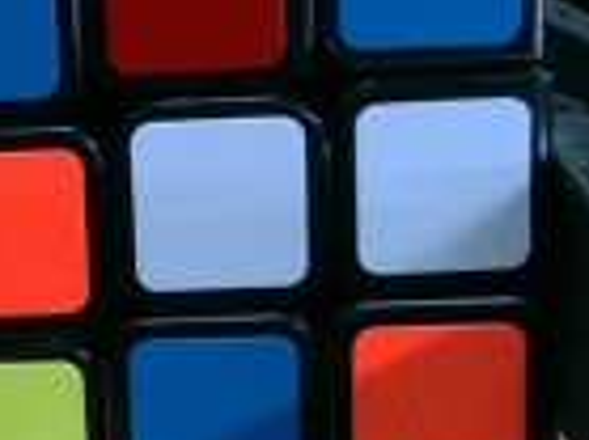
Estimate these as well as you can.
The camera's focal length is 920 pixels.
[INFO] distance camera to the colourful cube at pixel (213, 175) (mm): 85
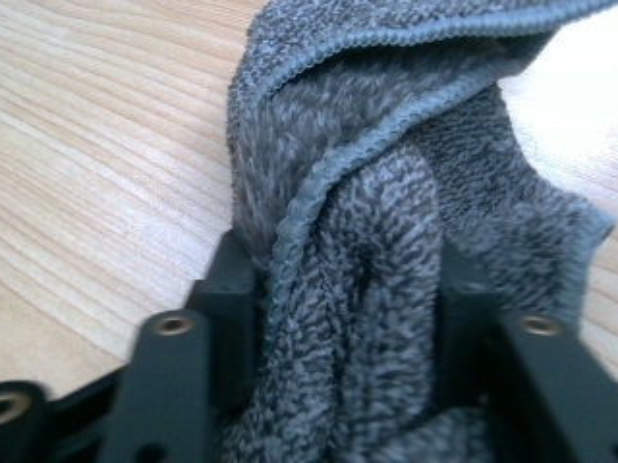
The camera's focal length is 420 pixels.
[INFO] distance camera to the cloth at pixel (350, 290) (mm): 78
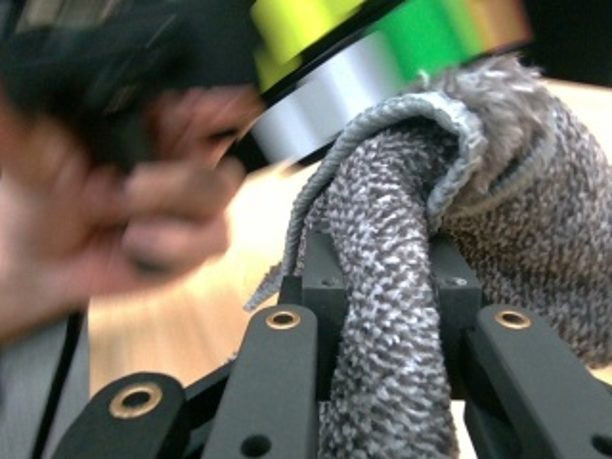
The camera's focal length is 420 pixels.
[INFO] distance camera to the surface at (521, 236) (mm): 96
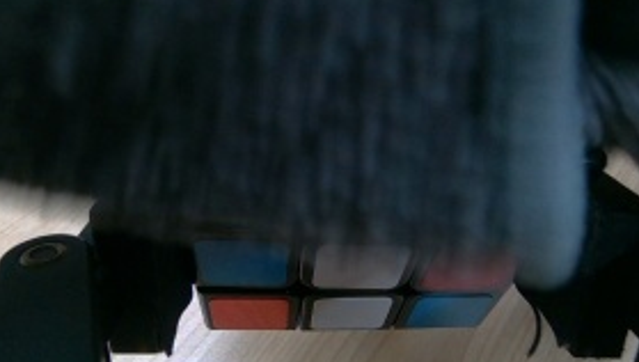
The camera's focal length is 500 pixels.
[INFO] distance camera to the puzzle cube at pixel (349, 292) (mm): 98
